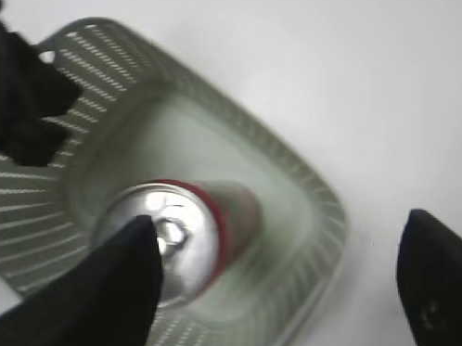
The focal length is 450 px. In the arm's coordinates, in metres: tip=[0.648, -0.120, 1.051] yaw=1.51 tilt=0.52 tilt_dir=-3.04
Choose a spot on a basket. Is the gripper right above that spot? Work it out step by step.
Basket: pixel (294, 218)
Spot straight below the gripper: (304, 212)
Offset right in the picture: about -0.009 m
Offset up in the picture: about -0.006 m
Picture right, in the arm's axes = (cos(yaw), sin(yaw)) = (cos(1.51), sin(1.51)) = (0.061, 0.998)
Picture up, in the arm's axes = (-sin(yaw), cos(yaw)) = (-0.998, 0.061)
Move = offset right * picture right + offset up * picture up = -0.009 * (0.061, 0.998) + (-0.006) * (-0.998, 0.061) = (0.005, -0.009) m
Goal = tip + move = (0.648, -0.120) + (0.005, -0.009) = (0.653, -0.129) m
Length of the move = sqrt(0.005^2 + (-0.009)^2) = 0.010 m
Lined up (within 0.02 m)? 0.010 < 0.02, so yes
